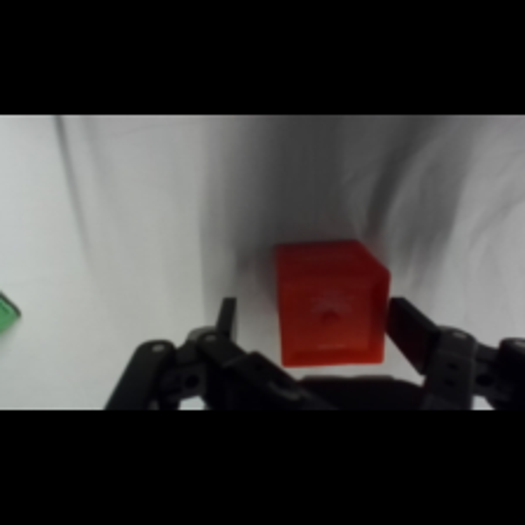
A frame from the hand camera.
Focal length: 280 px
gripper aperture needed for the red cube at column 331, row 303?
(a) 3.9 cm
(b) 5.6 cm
(b) 5.6 cm
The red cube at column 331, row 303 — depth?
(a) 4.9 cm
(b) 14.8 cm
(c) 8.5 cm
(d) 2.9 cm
(b) 14.8 cm
